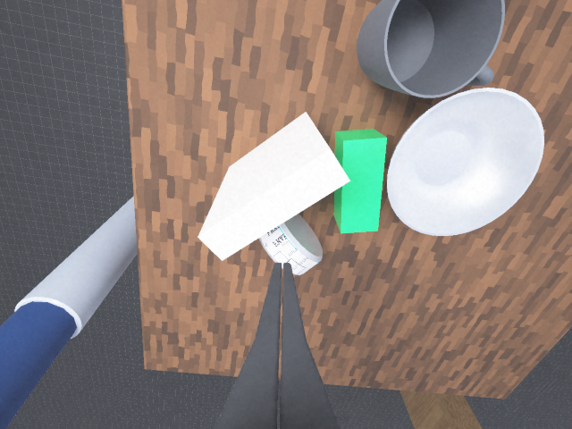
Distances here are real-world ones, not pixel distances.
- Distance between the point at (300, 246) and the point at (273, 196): 0.120 metres
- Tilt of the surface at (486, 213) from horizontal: 65 deg
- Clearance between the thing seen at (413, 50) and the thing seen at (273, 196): 0.067 metres
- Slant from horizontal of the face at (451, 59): 88 deg
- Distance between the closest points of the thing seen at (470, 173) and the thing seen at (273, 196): 0.073 metres
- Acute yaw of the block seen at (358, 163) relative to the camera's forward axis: 0 deg
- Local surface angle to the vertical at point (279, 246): 63 deg
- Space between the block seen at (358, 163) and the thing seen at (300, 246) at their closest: 0.030 metres
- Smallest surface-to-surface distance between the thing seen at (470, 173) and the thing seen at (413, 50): 0.004 metres
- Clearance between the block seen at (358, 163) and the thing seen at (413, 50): 0.042 metres
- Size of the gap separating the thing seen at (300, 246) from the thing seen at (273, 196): 0.031 metres
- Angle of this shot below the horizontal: 62 deg
